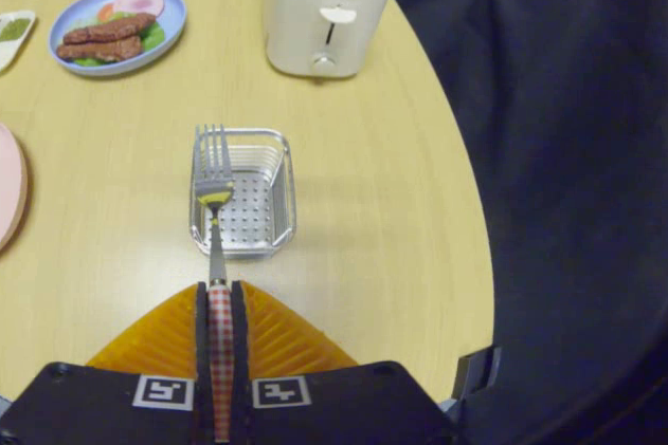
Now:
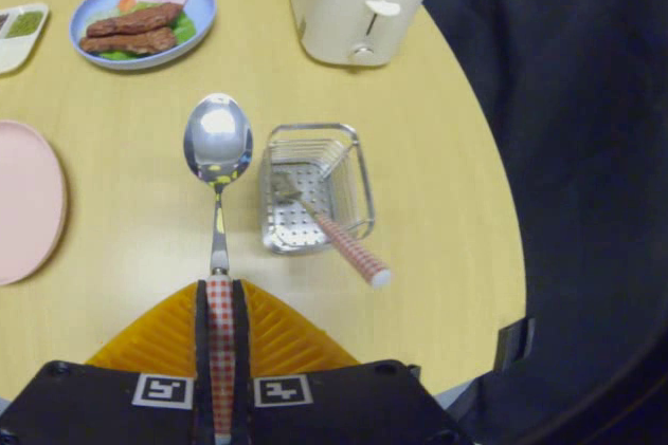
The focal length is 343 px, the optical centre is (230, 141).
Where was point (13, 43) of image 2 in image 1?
[0, 47]
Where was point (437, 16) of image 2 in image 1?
[422, 28]
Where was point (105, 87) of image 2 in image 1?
[75, 91]
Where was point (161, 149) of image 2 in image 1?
[120, 153]
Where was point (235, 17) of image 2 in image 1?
[206, 27]
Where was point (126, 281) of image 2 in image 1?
[70, 273]
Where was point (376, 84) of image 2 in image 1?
[340, 95]
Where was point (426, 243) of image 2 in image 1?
[376, 260]
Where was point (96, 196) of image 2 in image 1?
[54, 192]
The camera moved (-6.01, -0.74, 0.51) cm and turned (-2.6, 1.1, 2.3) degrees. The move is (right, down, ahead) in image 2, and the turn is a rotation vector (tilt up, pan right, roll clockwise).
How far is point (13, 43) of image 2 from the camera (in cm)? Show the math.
In image 1: (0, 47)
Lens distortion: too large to triangulate
Estimated depth ≈ 42.3 cm
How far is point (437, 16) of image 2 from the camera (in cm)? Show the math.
In image 1: (422, 28)
Lens distortion: too large to triangulate
Estimated depth ≈ 74.9 cm
